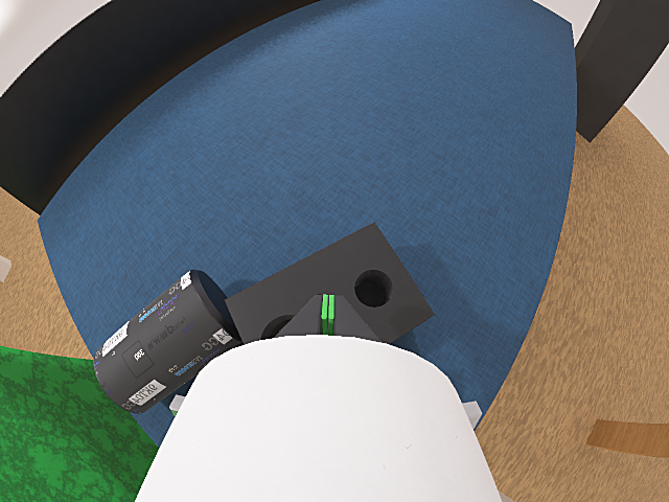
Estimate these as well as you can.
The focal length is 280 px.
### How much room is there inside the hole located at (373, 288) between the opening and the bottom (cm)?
3.3

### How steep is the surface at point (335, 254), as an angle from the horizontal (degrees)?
0

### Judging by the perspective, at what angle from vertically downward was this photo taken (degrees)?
21

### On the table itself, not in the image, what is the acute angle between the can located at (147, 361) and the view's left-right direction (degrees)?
39

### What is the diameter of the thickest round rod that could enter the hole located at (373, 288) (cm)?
2.5

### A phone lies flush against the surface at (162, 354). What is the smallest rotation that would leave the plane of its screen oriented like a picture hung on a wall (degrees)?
62

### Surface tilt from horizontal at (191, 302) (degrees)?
2

